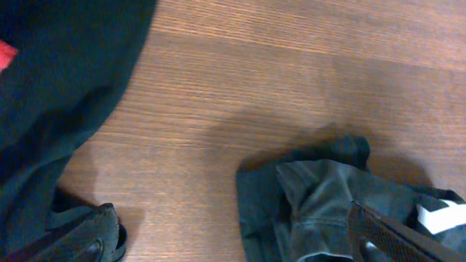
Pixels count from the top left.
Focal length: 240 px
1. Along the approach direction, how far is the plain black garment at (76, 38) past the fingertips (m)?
0.133
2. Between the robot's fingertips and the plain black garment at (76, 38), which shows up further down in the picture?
the robot's fingertips
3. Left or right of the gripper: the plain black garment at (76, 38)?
left
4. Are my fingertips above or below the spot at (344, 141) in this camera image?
below
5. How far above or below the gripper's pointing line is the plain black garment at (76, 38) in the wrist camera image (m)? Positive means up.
+0.056
